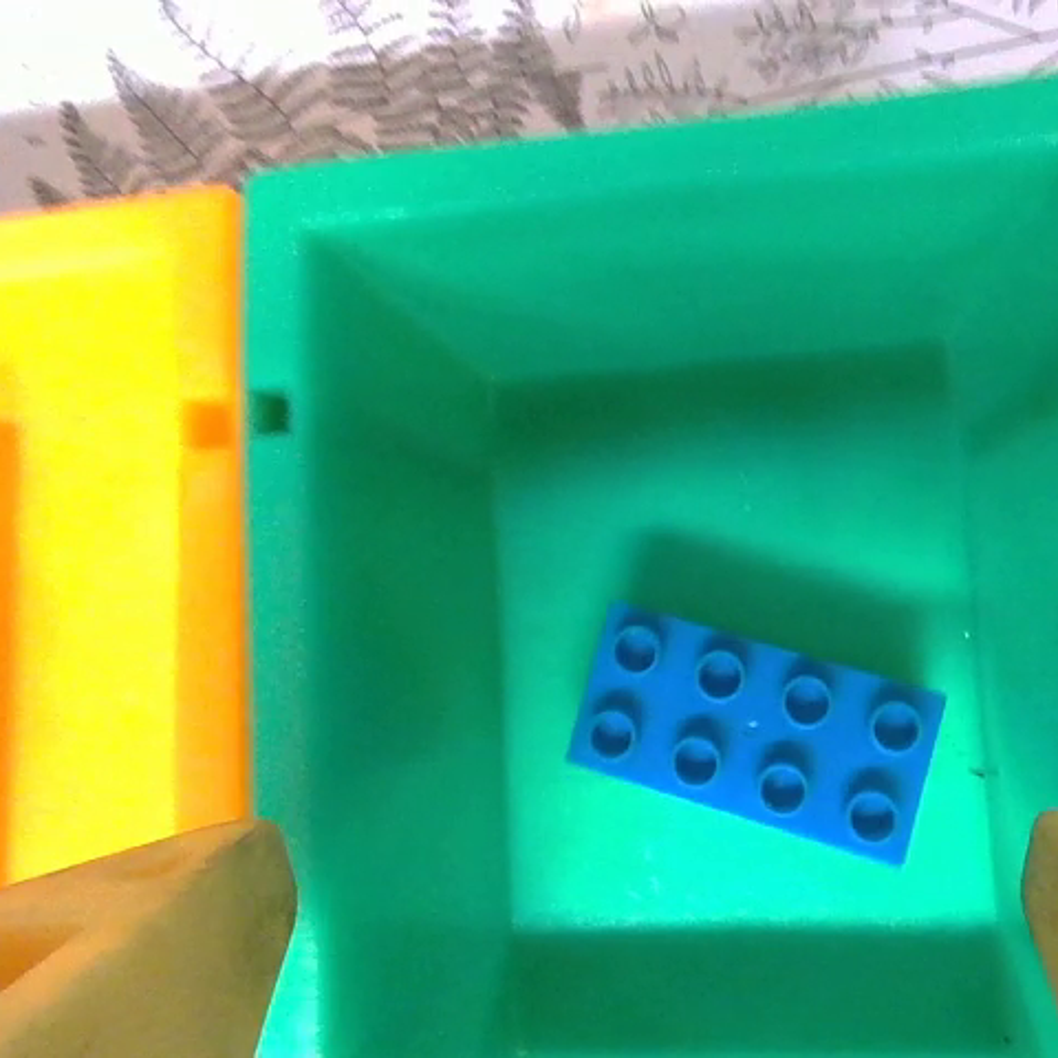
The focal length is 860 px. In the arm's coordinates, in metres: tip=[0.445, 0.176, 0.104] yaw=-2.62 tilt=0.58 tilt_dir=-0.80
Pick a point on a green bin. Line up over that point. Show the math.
Green bin: at (380, 662)
Where the gripper would land: (710, 767)
Error right in the picture ≈ -0.046 m
Error up in the picture ≈ 0.021 m
Picture right, in the arm's axes = (cos(yaw), sin(yaw)) = (cos(-2.62), sin(-2.62)) = (-0.867, -0.498)
Picture up, in the arm's axes = (-sin(yaw), cos(yaw)) = (0.498, -0.867)
Move = error right * picture right + error up * picture up = -0.046 * (-0.867, -0.498) + 0.021 * (0.498, -0.867) = (0.050, 0.005) m
New position = tip + move = (0.445, 0.176) + (0.050, 0.005) = (0.495, 0.181) m
Distance to move = sqrt(0.050^2 + 0.005^2) = 0.050 m
Lined up before the move (within 0.02 m)? 0.050 >= 0.02, so no
